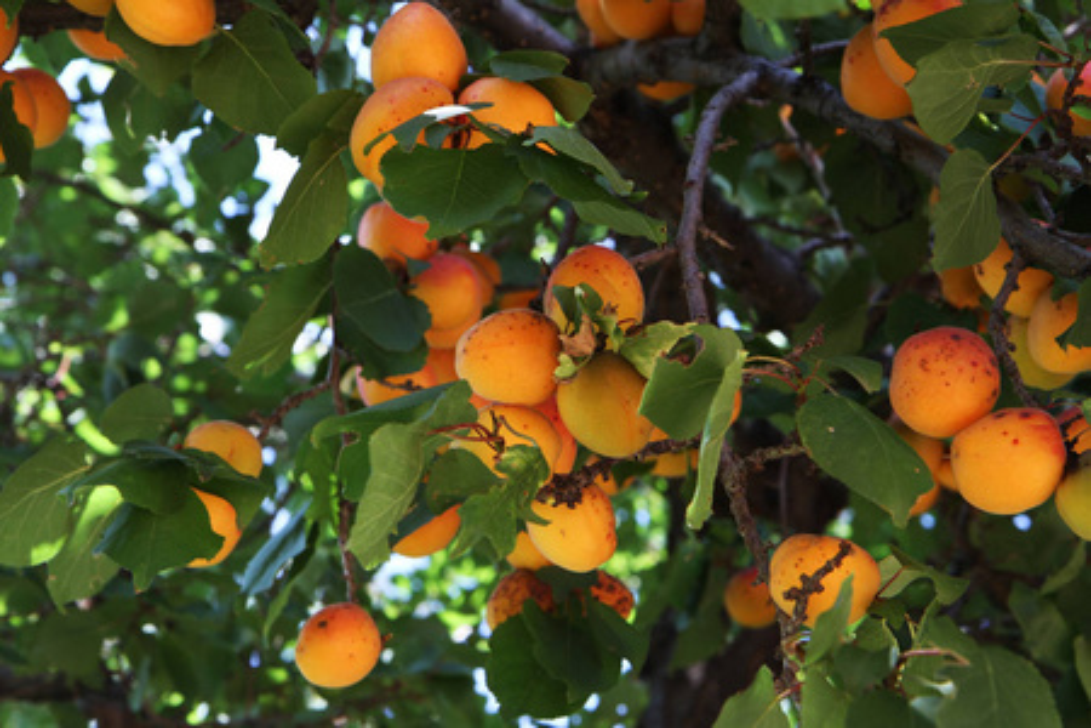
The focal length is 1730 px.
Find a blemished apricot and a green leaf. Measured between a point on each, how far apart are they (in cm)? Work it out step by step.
Blemished apricot: at (391, 117), depth ≈ 66.0 cm
Green leaf: at (864, 455), depth ≈ 65.4 cm
Difference in the image plane ≈ 22.1 cm
Depth difference = 66.0 − 65.4 = 0.6 cm
Total distance = √(difference in the image plane² + depth difference²) = √(22.1² + 0.6²) = 22.1 cm
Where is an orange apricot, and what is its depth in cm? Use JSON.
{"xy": [1009, 459], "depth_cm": 67.4}
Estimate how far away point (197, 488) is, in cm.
72.9
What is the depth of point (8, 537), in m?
0.74
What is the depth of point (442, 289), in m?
0.82
